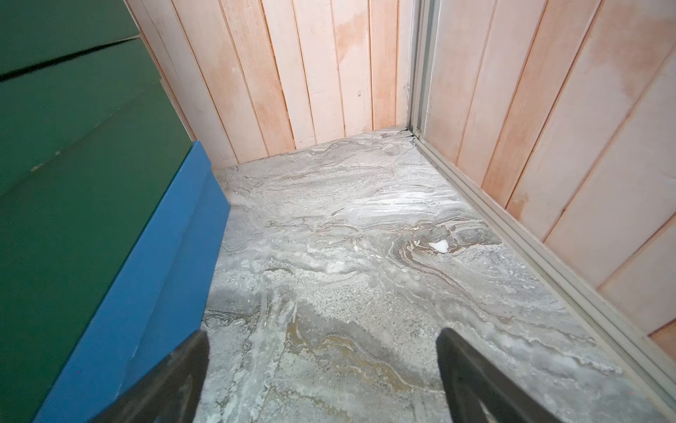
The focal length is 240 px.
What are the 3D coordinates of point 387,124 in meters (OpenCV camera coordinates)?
(0.148, -0.187, 0.561)

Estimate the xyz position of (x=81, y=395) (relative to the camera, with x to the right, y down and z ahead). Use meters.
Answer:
(-0.146, 0.104, 0.142)

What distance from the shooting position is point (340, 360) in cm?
22.6

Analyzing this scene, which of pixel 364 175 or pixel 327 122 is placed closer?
pixel 364 175

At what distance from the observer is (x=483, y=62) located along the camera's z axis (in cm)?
36.0

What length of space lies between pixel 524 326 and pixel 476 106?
0.322 meters

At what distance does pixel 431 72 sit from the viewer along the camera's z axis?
1.569ft

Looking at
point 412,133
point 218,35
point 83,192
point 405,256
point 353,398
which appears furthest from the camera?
point 412,133

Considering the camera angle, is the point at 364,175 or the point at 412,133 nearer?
the point at 364,175

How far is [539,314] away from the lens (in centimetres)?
22.4

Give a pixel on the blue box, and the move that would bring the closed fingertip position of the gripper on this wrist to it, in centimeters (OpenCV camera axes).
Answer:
[146, 274], offset (-15.9, 0.3, 11.5)

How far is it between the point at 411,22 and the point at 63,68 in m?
0.509

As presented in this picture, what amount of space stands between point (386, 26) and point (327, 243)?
402 mm

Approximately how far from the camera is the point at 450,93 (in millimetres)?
445

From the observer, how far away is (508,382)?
0.065 meters

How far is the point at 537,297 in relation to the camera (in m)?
0.235

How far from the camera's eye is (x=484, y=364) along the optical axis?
72mm

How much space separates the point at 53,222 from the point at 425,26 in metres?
0.556
